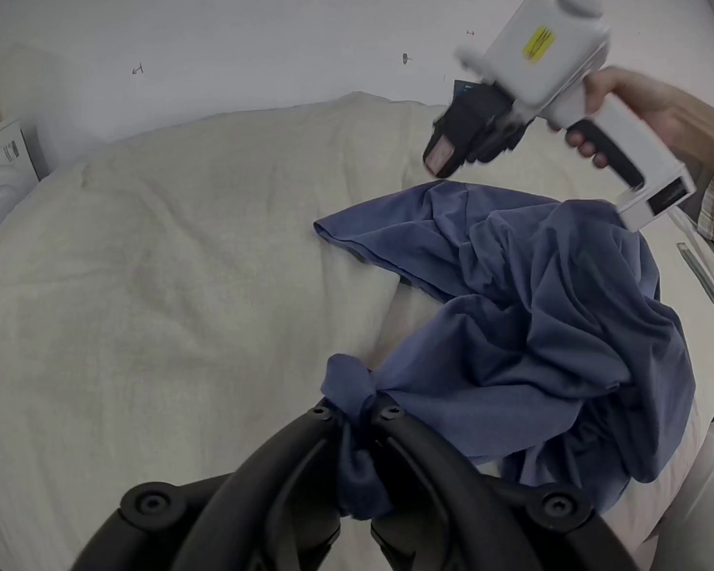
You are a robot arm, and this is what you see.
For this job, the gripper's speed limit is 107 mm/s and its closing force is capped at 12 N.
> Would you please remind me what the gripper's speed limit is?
The gripper's speed limit is 107 mm/s.
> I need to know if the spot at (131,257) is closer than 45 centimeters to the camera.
yes
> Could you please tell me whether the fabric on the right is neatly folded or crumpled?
Crumpled in a loose heap
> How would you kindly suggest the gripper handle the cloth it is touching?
Pinch it firmly and lift slowly, without snagging it.
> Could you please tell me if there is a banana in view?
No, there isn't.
